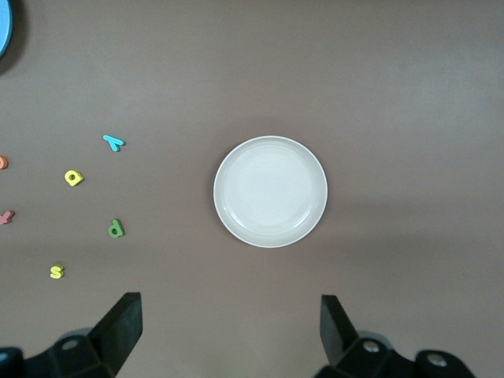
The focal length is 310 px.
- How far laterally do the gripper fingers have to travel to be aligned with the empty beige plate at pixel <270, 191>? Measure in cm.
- 4.4 cm right
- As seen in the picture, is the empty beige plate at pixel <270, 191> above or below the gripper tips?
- above
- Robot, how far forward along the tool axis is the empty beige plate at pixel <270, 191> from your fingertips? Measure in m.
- 0.391 m
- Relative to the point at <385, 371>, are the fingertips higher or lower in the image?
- higher
